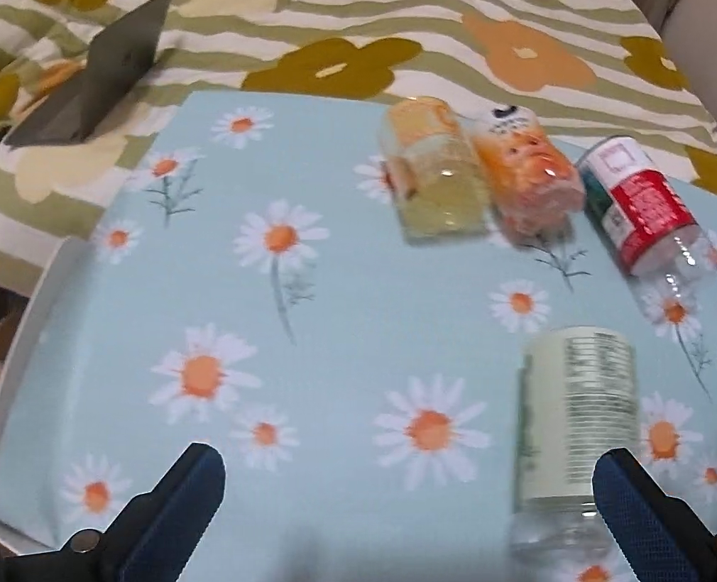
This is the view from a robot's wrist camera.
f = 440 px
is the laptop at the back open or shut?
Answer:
open
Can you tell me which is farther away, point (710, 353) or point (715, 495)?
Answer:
point (710, 353)
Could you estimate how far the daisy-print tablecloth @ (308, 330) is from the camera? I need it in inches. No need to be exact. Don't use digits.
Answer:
ten inches
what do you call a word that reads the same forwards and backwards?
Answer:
a palindrome
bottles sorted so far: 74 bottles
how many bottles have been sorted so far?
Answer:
74 bottles
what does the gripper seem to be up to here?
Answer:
picking up a bottle
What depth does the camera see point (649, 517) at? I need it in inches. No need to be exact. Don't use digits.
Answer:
three inches
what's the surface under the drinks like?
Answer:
light blue with a daisy print
